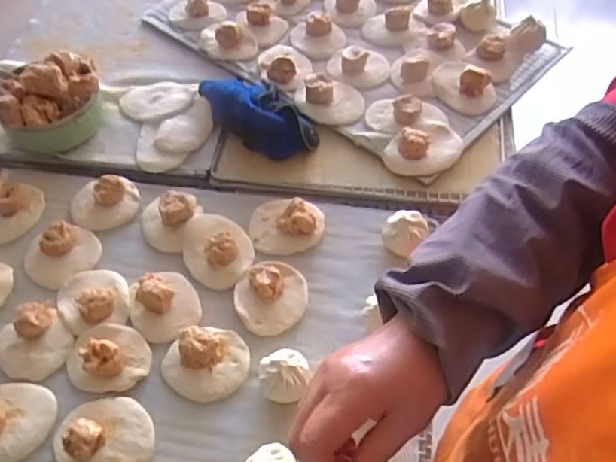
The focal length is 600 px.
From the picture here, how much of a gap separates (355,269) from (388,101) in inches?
11.52

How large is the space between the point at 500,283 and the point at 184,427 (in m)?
0.389

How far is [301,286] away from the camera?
0.707 metres

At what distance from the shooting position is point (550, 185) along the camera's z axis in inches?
15.92

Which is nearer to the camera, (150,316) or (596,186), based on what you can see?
(596,186)

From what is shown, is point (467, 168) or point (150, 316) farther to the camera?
point (467, 168)

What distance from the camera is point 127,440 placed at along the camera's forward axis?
1.961 feet

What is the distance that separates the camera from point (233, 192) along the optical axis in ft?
2.678

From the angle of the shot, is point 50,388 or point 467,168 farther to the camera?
point 467,168

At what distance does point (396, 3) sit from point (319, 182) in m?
0.438

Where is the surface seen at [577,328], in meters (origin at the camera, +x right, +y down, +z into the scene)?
(0.152, 0.055, 0.343)

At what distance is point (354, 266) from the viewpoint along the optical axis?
2.387 feet

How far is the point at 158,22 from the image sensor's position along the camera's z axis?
1.027m

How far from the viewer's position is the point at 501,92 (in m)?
0.887

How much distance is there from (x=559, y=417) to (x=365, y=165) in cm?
55.4

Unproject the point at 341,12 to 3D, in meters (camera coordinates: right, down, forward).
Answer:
(0.057, -0.375, 1.025)

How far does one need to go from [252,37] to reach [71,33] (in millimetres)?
318

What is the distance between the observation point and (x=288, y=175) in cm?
81.6

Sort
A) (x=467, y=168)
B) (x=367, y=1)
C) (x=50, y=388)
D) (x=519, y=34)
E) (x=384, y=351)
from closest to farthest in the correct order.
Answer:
1. (x=384, y=351)
2. (x=50, y=388)
3. (x=467, y=168)
4. (x=519, y=34)
5. (x=367, y=1)

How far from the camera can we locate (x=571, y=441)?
27.6 centimetres

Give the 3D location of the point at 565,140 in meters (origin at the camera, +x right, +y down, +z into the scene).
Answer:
(0.181, -0.064, 0.426)

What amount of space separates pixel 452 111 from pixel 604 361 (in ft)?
2.103

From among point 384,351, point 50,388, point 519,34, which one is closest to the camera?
point 384,351
